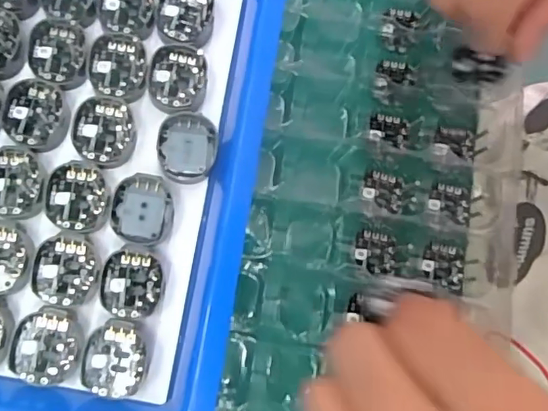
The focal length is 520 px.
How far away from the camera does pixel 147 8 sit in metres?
0.222

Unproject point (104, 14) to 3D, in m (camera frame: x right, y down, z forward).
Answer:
(-0.074, -0.083, 0.218)

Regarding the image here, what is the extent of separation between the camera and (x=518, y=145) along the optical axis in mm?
331

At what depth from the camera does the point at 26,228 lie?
19.4cm

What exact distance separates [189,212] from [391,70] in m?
0.133

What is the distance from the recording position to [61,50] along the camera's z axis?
211mm

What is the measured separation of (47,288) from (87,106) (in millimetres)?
75

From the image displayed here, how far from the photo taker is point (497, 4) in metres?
0.176

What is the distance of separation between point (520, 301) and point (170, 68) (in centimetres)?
22.6

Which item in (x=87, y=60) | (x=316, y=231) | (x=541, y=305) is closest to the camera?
(x=87, y=60)

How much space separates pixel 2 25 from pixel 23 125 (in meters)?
0.046

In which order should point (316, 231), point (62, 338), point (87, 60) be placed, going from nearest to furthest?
point (62, 338) < point (87, 60) < point (316, 231)

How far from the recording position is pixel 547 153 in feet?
1.037

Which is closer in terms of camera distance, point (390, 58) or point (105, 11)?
point (105, 11)

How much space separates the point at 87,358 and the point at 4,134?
3.77 inches

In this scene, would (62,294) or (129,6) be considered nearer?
(62,294)

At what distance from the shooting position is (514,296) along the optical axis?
0.304 meters

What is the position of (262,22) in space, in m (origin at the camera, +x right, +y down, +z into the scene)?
(-0.006, -0.077, 0.217)

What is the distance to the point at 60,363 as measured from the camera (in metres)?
0.186

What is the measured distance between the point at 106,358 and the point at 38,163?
8.2 centimetres

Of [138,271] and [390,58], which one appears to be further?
[390,58]

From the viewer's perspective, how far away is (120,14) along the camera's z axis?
220 mm

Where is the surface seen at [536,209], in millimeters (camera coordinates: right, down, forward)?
(150, 2, 320)
